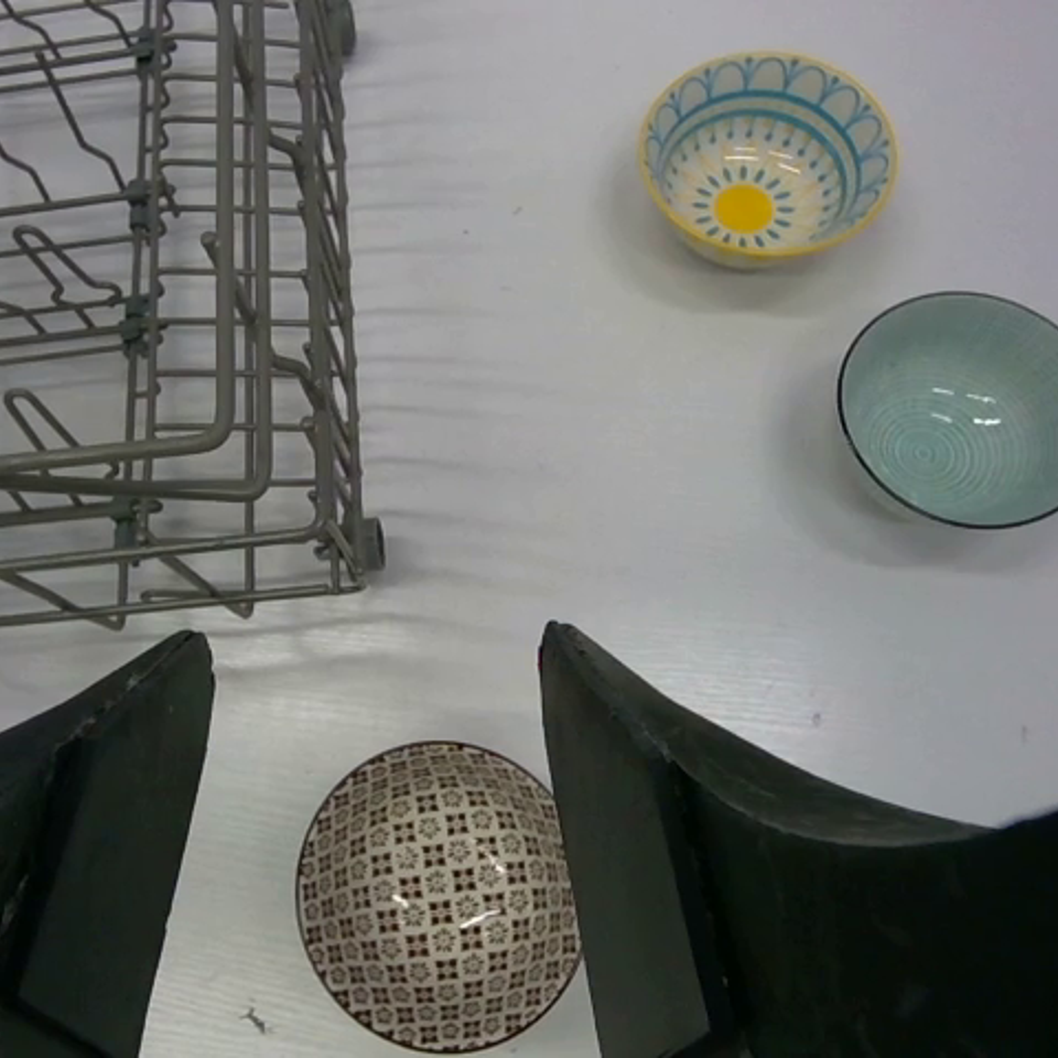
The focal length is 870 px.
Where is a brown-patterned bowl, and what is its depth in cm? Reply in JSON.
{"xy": [437, 924], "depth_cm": 38.3}
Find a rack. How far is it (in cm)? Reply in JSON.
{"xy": [27, 351], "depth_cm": 46.8}
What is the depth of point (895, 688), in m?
0.40
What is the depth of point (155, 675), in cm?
11.7
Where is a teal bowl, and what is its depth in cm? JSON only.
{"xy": [970, 406], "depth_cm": 41.0}
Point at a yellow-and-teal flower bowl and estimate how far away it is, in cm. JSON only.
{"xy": [765, 153], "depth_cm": 46.8}
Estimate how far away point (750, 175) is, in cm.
46.9
